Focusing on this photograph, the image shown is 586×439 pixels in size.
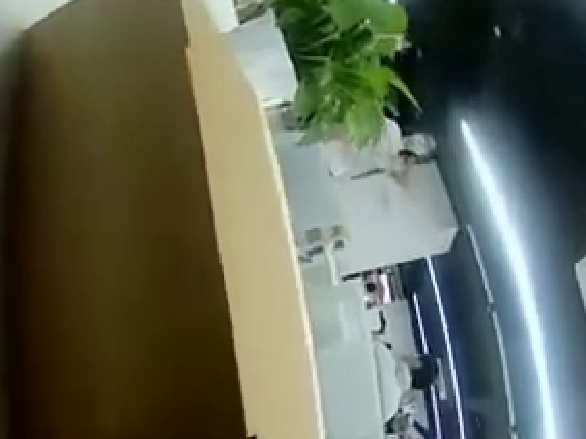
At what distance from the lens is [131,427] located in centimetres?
10.8

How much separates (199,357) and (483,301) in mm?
5289

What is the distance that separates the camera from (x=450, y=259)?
5.29 m

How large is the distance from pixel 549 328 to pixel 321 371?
320.6 centimetres

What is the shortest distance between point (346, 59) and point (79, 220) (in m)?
0.63

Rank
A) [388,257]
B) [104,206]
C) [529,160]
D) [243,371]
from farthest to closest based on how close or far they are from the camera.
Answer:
[388,257] → [529,160] → [104,206] → [243,371]

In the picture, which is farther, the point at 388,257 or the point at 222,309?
the point at 388,257

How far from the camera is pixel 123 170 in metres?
0.14

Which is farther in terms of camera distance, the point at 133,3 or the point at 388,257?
the point at 388,257

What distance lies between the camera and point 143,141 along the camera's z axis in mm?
139

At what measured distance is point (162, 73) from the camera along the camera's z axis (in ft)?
0.49

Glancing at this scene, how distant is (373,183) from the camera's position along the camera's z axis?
212.88 inches

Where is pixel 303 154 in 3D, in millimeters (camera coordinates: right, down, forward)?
(55, -303, 2037)

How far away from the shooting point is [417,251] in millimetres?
5297

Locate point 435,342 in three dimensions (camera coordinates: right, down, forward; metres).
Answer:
(1.875, 1.470, 5.212)

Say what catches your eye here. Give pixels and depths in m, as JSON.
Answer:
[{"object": "green potted plant", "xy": [344, 36], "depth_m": 0.673}, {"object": "brown cardboard shoe box", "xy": [116, 284], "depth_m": 0.124}]

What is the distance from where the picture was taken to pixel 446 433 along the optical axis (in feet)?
15.72

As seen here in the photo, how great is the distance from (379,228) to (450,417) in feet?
8.21
